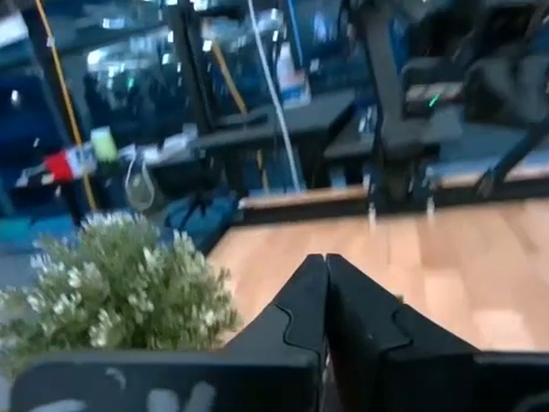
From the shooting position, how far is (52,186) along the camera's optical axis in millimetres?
2656

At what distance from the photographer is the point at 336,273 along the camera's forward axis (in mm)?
92

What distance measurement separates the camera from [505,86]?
0.327 m

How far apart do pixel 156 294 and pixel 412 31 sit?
1.412 ft

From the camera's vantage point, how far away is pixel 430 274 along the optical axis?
53.1 cm

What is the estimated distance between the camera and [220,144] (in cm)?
121.5

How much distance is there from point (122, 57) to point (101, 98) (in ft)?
1.320

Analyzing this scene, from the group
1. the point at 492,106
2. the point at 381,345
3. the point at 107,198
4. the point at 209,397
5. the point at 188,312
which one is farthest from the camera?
the point at 107,198

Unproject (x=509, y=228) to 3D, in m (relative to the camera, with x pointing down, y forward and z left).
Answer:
(0.035, 0.596, -0.372)

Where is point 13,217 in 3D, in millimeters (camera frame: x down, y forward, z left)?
(118, 4078, 2723)

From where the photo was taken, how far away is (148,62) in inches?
128.13

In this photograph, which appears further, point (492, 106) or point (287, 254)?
point (287, 254)

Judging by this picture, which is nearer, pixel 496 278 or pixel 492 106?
pixel 492 106

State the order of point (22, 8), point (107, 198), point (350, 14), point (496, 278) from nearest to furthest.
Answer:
point (496, 278) → point (350, 14) → point (107, 198) → point (22, 8)

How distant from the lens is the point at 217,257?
2.406ft

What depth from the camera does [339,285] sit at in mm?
86

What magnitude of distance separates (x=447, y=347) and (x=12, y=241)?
4.416 m

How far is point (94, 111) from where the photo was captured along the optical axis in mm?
3460

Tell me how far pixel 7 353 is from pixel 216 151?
1002 mm

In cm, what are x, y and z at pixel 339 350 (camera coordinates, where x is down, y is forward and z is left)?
(3.3, 8.8, -1.5)

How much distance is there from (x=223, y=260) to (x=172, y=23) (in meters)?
0.828

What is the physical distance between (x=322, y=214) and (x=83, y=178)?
229.0 centimetres

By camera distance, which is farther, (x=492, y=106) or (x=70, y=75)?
(x=70, y=75)
